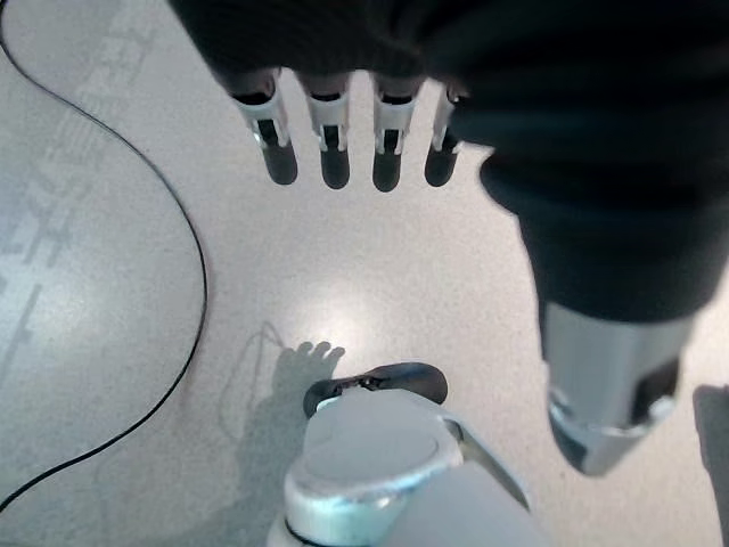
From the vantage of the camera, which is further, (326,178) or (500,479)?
(500,479)

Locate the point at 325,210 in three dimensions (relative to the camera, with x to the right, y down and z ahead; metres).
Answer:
(-0.069, -0.121, 0.518)

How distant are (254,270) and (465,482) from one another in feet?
1.33

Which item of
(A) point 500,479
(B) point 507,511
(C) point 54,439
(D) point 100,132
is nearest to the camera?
(B) point 507,511

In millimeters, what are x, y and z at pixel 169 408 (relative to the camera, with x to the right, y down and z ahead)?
(-243, 138, 428)

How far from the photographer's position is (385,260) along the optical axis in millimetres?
509

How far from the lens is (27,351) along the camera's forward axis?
419 mm

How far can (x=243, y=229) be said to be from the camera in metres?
0.49

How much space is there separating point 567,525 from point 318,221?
0.51 meters

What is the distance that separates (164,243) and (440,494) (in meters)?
0.47

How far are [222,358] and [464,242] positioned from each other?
370 millimetres

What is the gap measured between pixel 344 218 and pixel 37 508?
19.37 inches

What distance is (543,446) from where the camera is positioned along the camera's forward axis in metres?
0.47

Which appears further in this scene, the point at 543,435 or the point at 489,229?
the point at 489,229

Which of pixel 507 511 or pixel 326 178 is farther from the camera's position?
pixel 326 178

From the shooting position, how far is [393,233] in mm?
521

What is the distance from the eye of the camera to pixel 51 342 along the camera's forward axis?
0.42 meters

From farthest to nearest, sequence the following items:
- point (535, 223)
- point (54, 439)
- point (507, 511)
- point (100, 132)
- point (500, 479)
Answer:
1. point (100, 132)
2. point (54, 439)
3. point (500, 479)
4. point (507, 511)
5. point (535, 223)

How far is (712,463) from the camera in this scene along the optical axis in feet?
1.61

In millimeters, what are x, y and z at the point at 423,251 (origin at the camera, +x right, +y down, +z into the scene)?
(74, -62, 519)

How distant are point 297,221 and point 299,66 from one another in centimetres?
44.5

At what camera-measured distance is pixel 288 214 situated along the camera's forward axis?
50.9cm

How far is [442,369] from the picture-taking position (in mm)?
478
